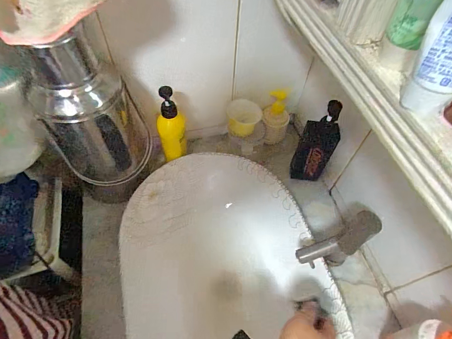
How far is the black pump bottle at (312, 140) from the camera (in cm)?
65.6
